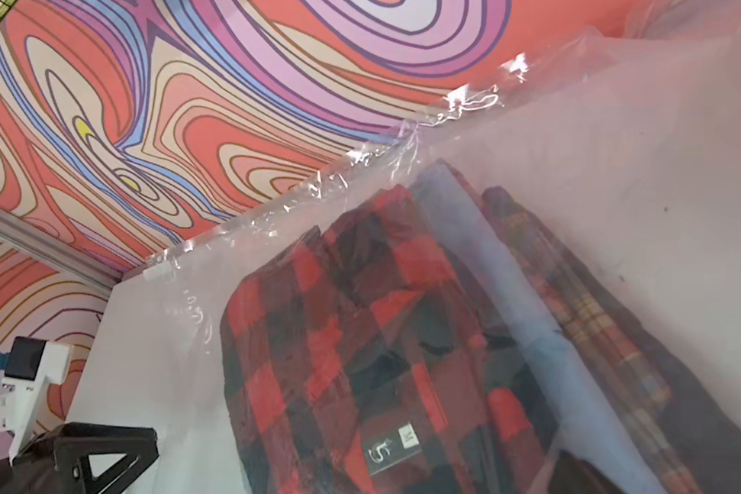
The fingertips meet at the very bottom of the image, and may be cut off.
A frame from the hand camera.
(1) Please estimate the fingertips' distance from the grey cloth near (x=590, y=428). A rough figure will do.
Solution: 9 inches
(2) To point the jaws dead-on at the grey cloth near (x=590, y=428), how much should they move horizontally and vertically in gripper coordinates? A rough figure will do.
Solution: right by 5 inches, down by 5 inches
